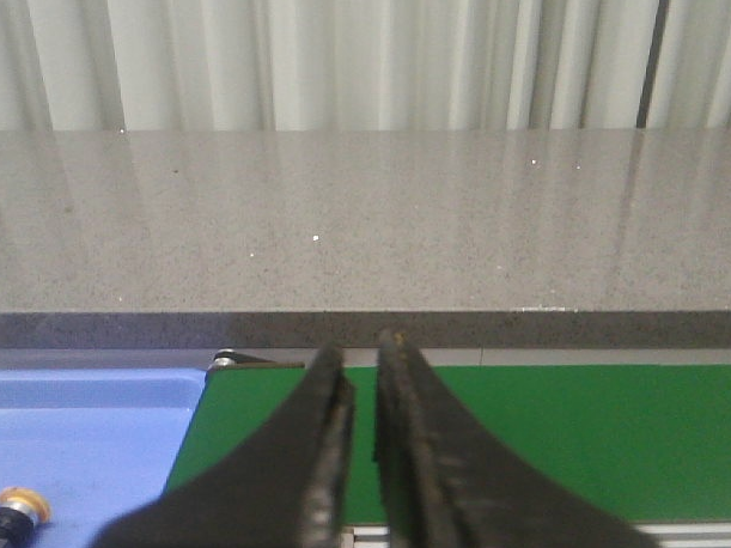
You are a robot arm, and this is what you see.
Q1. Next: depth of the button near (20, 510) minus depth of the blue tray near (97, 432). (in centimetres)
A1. Looks like -10.6 cm.

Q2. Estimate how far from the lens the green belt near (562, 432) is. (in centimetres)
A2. Around 41.5 cm.

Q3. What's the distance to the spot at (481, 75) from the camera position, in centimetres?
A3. I'd estimate 107.6 cm.

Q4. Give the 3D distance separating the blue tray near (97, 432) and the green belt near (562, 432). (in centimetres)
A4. Approximately 38.8 cm.

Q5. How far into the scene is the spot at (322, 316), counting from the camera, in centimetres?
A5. It's about 52.1 cm away.

